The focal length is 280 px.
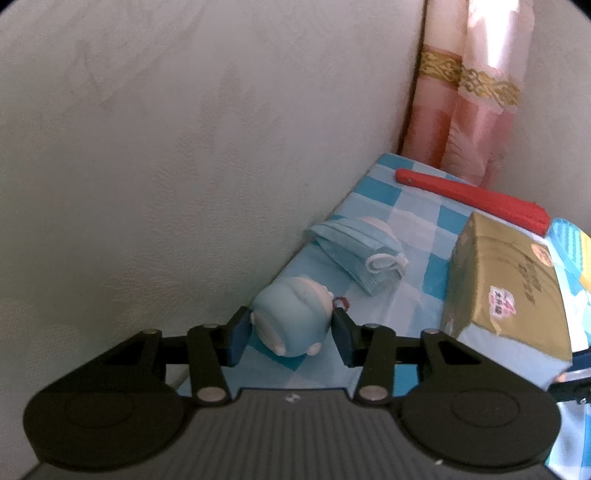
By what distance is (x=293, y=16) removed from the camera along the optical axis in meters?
0.107

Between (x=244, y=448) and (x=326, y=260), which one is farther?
(x=326, y=260)

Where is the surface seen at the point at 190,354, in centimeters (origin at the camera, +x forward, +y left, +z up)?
(7.9, 3.3, -3.4)

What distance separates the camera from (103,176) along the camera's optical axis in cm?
6.9

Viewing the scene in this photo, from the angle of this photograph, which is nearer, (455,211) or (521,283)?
(521,283)

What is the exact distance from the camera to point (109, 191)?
0.242 feet

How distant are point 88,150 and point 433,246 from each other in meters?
0.298

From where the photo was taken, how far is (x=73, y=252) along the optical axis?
0.223 feet

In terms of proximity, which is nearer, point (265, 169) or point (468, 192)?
point (265, 169)

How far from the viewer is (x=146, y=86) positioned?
68mm

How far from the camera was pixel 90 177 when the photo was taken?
65 mm

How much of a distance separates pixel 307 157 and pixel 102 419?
19.4 centimetres

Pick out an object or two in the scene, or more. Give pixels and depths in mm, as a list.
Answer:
- folded blue face mask [360, 255]: 195 mm
- counter [410, 222]: 298 mm
- small pale blue plush toy [292, 319]: 139 mm
- pink curtain [469, 111]: 388 mm

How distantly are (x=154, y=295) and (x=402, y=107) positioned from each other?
0.541m

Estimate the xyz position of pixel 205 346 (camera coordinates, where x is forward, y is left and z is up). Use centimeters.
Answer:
(8.5, 2.9, -3.3)

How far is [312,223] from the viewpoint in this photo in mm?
259

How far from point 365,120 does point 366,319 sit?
0.219 metres

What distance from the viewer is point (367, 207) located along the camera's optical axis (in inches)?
12.34
